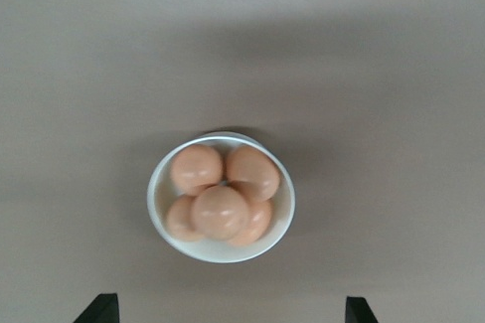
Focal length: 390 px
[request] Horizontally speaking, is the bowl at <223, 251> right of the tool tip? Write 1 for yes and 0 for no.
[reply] 0
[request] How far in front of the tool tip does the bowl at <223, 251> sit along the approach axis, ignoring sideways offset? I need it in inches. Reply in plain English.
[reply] Along the gripper's pointing direction, the bowl at <223, 251> lies ahead of the fingertips by 7 in.
